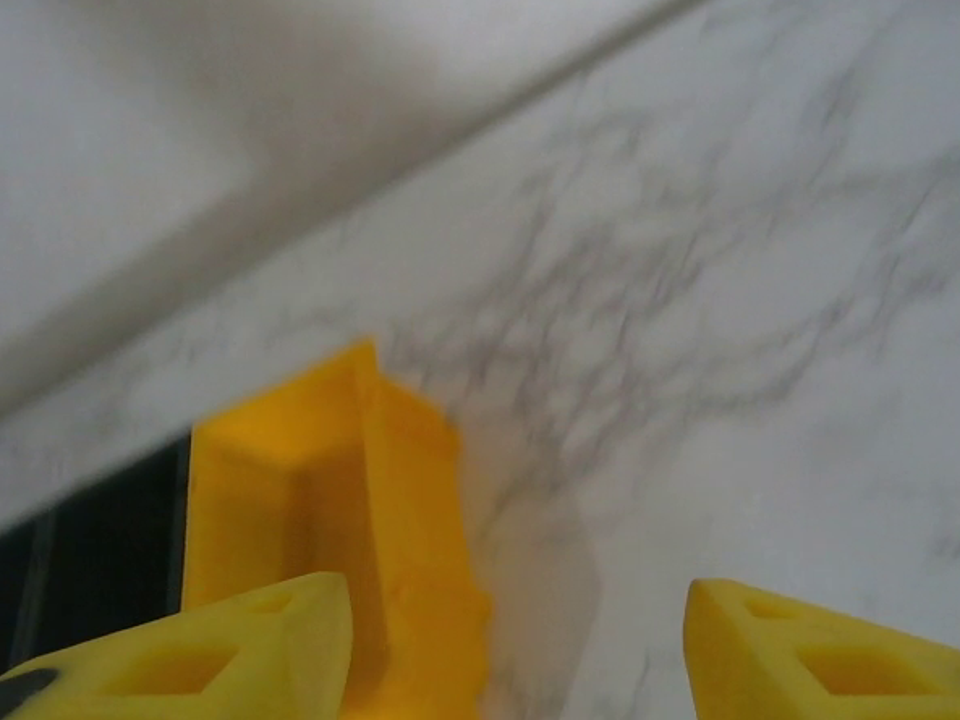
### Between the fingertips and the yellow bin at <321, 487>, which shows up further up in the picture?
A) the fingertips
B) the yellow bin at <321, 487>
B

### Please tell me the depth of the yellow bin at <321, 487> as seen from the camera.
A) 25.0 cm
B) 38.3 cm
B

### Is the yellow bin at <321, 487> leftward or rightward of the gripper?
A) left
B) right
A

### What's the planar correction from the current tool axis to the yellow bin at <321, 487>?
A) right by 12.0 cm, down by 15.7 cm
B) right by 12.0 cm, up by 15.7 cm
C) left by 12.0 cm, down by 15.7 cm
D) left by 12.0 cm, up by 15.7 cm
C

